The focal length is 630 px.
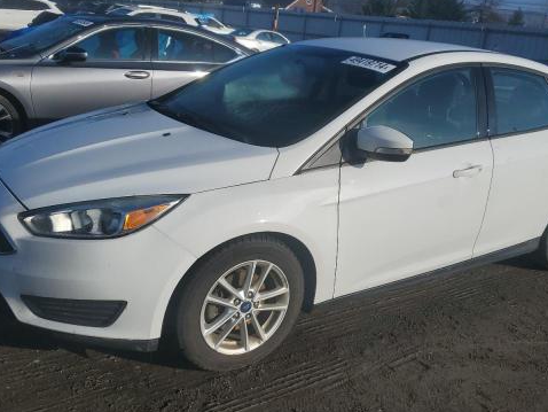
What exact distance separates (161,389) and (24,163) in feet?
4.35

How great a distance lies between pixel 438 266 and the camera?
3906 mm

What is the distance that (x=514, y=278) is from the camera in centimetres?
468

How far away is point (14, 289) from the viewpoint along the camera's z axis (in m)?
2.89

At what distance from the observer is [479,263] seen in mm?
4153

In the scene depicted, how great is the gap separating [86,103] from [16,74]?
724mm

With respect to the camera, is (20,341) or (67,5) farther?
(67,5)

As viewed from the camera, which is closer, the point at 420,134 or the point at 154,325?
the point at 154,325

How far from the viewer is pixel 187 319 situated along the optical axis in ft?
9.74

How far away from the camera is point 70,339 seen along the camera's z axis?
2932mm

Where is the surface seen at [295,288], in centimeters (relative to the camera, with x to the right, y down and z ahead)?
(11, 43, 325)

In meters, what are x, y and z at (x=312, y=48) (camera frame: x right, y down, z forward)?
(0.26, -1.05, 4.23)

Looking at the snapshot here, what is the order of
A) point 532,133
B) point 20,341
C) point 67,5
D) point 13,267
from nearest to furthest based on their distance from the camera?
point 13,267, point 20,341, point 532,133, point 67,5

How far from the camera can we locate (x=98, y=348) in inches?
120

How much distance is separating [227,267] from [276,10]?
28.7 metres

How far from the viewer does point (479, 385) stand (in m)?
3.27

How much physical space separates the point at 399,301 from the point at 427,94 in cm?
138

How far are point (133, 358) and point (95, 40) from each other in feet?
15.5

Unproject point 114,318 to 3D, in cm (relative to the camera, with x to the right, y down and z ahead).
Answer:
(-72, 51, 288)

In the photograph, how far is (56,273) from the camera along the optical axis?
2.80 m

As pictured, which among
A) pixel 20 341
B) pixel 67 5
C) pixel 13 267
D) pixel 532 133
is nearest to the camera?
pixel 13 267

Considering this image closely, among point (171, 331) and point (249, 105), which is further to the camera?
point (249, 105)

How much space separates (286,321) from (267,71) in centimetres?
171
